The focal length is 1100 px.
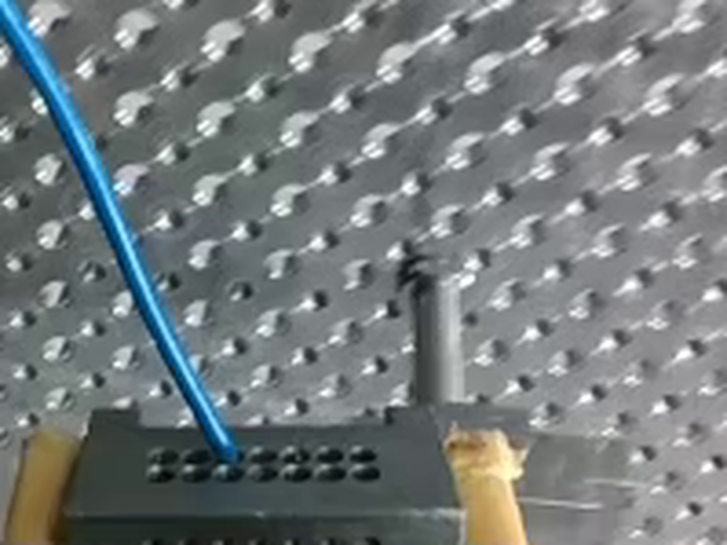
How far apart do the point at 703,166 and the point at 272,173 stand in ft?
0.327

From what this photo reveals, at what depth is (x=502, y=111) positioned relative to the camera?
256 millimetres

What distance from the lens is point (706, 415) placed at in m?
0.311

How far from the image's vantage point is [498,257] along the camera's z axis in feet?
0.922

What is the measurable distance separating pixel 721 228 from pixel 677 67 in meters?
0.046

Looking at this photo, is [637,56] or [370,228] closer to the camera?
[637,56]

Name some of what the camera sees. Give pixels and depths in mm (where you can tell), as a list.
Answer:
- rigid connector [239,528]
- worktop [663,115]: 256 mm
- thin blue cable [74,151]

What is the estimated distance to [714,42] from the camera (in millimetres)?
246

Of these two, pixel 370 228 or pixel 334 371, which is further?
pixel 334 371

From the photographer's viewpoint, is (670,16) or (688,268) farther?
(688,268)

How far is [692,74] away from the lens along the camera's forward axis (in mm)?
250

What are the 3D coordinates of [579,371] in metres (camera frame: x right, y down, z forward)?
(0.057, 0.027, 0.302)

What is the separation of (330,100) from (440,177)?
33mm

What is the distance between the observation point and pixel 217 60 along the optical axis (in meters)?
0.249

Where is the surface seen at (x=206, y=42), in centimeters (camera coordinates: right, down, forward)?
(-3.5, -5.1, 24.5)

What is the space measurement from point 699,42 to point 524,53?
0.119ft

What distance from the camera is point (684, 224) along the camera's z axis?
274 millimetres

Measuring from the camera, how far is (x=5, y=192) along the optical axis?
27.2cm
